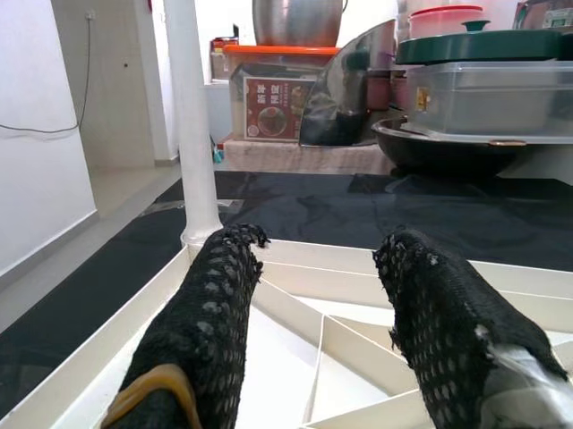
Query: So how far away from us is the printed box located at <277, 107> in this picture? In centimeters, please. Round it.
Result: 108cm
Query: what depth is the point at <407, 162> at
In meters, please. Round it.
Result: 0.83m
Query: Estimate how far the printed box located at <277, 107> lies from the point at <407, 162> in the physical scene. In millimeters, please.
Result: 447mm
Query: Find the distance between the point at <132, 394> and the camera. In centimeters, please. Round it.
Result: 6cm
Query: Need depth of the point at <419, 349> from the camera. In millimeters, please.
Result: 76mm
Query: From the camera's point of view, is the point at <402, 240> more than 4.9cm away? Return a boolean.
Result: true
